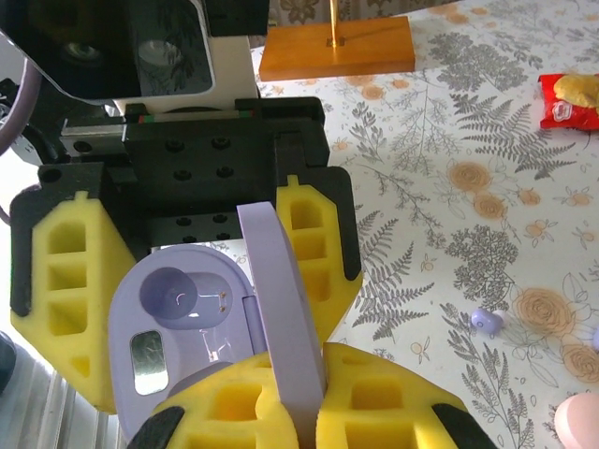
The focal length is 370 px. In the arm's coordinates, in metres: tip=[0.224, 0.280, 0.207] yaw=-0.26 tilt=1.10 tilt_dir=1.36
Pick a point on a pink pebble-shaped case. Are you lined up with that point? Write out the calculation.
Pink pebble-shaped case: pixel (577, 427)
Spot straight below the gripper: (306, 363)
Gap right in the image ~ 0.146 m
Gap up in the image ~ 0.005 m (measured in the arm's xy plane; from this camera angle, the point appears below the landing spot)
Image right, in the arm's axes = (cos(yaw), sin(yaw)) = (cos(-0.26), sin(-0.26)) = (0.966, -0.257)
Image up, in the arm's axes = (-sin(yaw), cos(yaw)) = (0.257, 0.966)
Move = gap right * image right + gap up * image up = 0.146 * (0.966, -0.257) + 0.005 * (0.257, 0.966) = (0.142, -0.033) m
New position = tip + move = (0.224, 0.280) + (0.142, -0.033) = (0.366, 0.247) m
Length of the move = sqrt(0.142**2 + (-0.033)**2) = 0.146 m
Lined up (within 0.02 m)? 0.146 >= 0.02, so no
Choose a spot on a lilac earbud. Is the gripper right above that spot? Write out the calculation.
Lilac earbud: pixel (488, 322)
Spot straight below the gripper: (306, 363)
Gap right in the image ~ 0.119 m
Gap up in the image ~ 0.076 m
Image right, in the arm's axes = (cos(yaw), sin(yaw)) = (cos(-0.26), sin(-0.26)) = (0.966, -0.257)
Image up, in the arm's axes = (-sin(yaw), cos(yaw)) = (0.257, 0.966)
Move = gap right * image right + gap up * image up = 0.119 * (0.966, -0.257) + 0.076 * (0.257, 0.966) = (0.134, 0.043) m
New position = tip + move = (0.224, 0.280) + (0.134, 0.043) = (0.358, 0.323) m
Length of the move = sqrt(0.134**2 + 0.043**2) = 0.141 m
Lined up (within 0.02 m)? 0.141 >= 0.02, so no
